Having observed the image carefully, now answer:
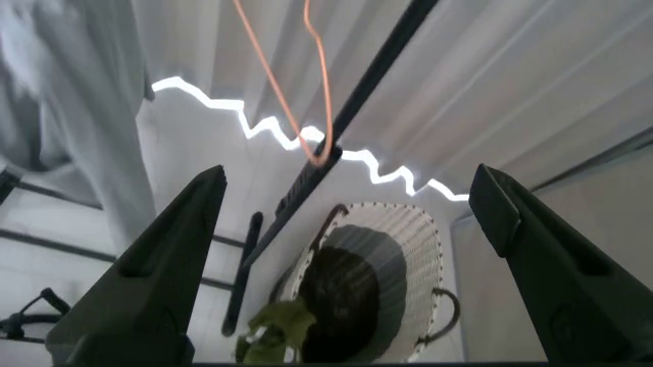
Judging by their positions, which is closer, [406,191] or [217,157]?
[217,157]

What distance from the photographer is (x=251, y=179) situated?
1.239 m

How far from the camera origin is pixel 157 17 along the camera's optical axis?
103.3cm

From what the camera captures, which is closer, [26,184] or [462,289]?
[26,184]

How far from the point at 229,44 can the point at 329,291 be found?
35.03 inches

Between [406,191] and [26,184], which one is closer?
[26,184]

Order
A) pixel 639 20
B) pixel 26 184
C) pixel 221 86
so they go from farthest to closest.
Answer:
pixel 221 86 → pixel 26 184 → pixel 639 20

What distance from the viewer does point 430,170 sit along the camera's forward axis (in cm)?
142.7

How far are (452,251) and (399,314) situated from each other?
2.227 ft

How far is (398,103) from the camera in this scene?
1.156 meters

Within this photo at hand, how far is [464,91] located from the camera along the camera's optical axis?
1.039m

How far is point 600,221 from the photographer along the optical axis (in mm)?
1004

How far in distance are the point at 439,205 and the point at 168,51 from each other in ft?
4.196

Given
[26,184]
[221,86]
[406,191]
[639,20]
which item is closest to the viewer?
[639,20]

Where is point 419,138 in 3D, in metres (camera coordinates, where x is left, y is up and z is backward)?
(-0.370, 0.175, -1.268)

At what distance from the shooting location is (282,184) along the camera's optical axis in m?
1.282

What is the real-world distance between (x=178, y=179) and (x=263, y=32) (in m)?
0.565

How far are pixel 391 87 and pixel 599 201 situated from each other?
0.752 m

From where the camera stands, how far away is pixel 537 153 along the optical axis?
3.925 feet

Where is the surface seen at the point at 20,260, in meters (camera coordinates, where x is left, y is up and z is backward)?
(0.810, -0.206, -0.872)

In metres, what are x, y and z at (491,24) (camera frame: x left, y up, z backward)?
(-0.439, 0.415, -0.853)

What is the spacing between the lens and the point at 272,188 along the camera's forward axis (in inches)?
49.59

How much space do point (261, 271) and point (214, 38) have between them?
30.71 inches
